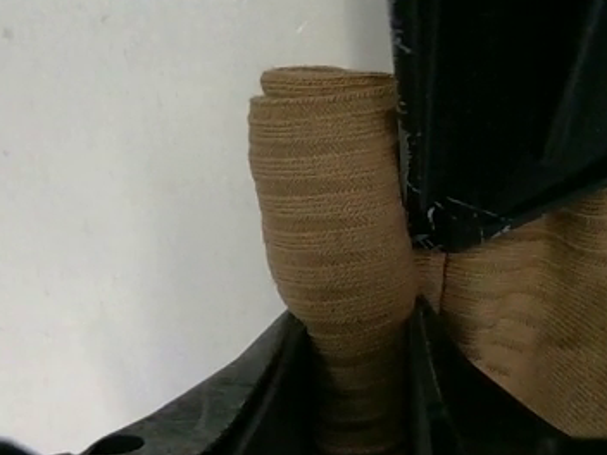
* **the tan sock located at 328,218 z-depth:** 12 centimetres
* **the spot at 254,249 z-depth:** 16 centimetres
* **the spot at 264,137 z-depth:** 12 centimetres
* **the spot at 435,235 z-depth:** 13 centimetres
